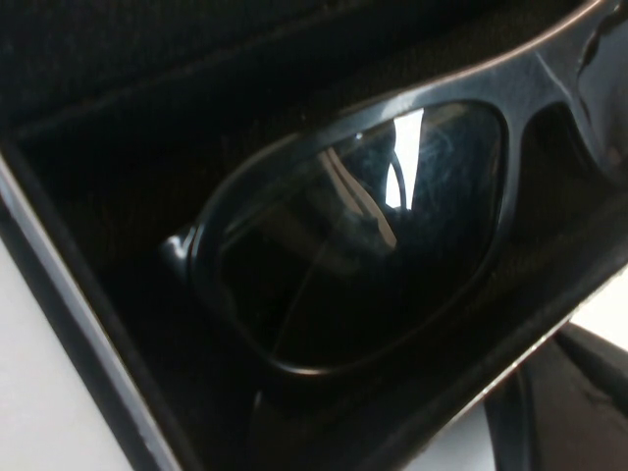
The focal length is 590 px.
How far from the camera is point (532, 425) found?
7.8 cm

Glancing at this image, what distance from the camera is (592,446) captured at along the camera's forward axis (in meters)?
0.07

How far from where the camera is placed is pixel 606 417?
79 mm

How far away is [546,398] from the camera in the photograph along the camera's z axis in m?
0.08

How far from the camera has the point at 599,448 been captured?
0.07 m

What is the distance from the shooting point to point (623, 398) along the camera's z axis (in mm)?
83

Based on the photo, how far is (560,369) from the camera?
0.09 meters

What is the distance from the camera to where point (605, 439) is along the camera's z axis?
73mm

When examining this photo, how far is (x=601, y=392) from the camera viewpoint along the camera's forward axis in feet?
0.28
